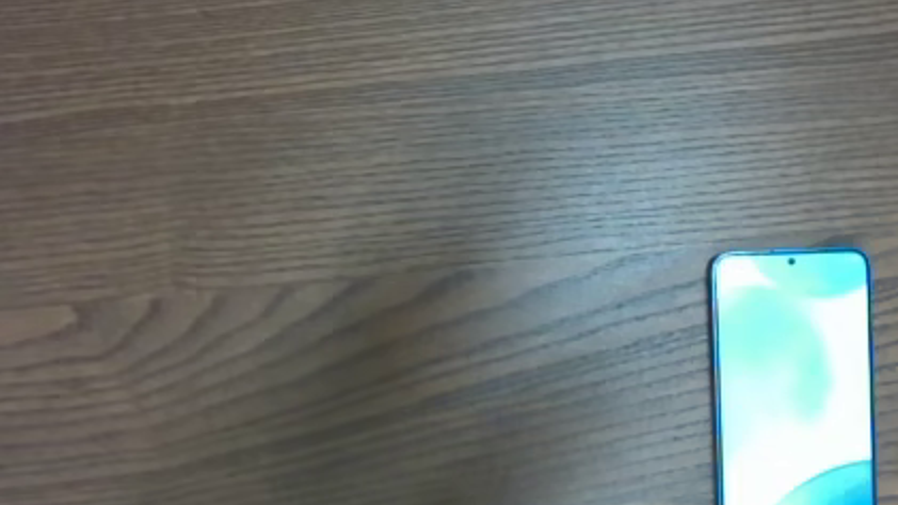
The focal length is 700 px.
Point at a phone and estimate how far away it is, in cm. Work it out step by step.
Position in the image: (790, 292)
Edges: (717, 418), (870, 413)
Size in the image = √((870 - 717)² + (418 - 413)²) = 153 px
Actual size ≈ 7.3 cm
Distance = focal length × actual size / size in the image = 700 × 7.3 / 153 = 33.4 cm
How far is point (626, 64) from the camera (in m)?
0.329
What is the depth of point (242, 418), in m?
0.326
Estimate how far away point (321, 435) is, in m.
0.328
